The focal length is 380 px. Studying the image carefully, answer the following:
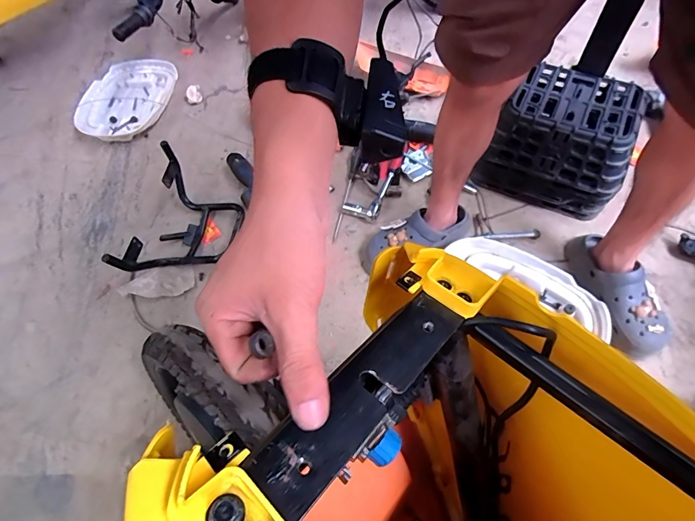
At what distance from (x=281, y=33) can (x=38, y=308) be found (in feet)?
3.22

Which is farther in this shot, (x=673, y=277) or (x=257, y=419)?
(x=673, y=277)

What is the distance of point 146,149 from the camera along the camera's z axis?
1.13 metres

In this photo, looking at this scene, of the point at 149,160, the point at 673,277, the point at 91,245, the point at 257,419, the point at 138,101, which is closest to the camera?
the point at 257,419

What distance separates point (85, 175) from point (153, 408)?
74.1 cm

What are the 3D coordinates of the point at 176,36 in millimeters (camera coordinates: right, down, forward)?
(-602, -789, 1352)

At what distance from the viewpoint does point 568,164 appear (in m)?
0.82

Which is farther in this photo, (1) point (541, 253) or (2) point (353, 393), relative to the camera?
(1) point (541, 253)

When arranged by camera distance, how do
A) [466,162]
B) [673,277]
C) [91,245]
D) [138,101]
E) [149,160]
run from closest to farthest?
[466,162], [673,277], [91,245], [149,160], [138,101]

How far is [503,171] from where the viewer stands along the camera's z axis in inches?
35.47

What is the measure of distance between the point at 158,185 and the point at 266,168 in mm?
994

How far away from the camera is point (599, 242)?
0.83 m

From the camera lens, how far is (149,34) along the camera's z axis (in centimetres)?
142.9

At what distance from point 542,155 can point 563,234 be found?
8.15 inches

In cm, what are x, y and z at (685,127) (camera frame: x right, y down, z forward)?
(48.8, -19.2, 55.4)

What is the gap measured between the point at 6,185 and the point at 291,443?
1355mm

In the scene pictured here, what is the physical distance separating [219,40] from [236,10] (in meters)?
0.21

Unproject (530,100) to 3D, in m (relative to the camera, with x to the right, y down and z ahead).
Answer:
(0.396, -0.347, 0.832)

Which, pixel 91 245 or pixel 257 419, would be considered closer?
pixel 257 419

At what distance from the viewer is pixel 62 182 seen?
1.10 metres

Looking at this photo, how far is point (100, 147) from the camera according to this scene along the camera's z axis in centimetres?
116.1

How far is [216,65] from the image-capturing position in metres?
1.31

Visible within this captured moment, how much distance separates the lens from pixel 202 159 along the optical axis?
1.08 metres
